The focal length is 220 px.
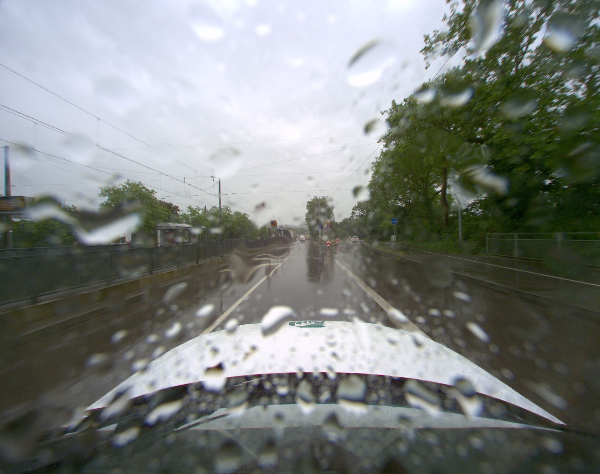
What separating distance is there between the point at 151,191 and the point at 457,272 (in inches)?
1900

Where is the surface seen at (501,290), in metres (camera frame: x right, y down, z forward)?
(5.46, 1.51, 6.22)

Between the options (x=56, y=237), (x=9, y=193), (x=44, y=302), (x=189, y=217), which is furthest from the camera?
(x=189, y=217)

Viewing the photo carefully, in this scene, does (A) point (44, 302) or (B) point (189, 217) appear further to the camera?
(B) point (189, 217)

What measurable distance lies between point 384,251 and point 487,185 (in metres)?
9.74

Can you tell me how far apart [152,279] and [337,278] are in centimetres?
2427

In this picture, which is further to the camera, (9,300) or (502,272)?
(502,272)

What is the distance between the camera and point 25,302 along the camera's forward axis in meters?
3.90

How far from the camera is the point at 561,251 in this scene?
9.28m

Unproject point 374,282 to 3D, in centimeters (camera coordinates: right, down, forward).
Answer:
(232, 151, 739)

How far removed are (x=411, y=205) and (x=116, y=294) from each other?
117 ft

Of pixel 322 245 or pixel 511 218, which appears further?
pixel 322 245

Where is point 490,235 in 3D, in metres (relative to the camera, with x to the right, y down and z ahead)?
(11.35, -0.02, 13.68)

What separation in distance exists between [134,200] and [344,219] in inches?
1389

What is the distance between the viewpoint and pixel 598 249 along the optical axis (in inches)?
333

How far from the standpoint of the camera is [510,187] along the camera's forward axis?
1061 centimetres

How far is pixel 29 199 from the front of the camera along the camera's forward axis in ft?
39.4

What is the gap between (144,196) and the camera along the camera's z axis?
122ft

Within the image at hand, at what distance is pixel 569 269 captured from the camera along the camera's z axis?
351 inches

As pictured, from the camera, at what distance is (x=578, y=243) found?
9.66 m

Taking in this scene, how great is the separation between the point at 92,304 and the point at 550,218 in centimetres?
1695

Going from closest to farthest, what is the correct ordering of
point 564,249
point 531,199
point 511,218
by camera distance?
1. point 564,249
2. point 531,199
3. point 511,218

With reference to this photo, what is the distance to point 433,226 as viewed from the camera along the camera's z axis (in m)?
22.3
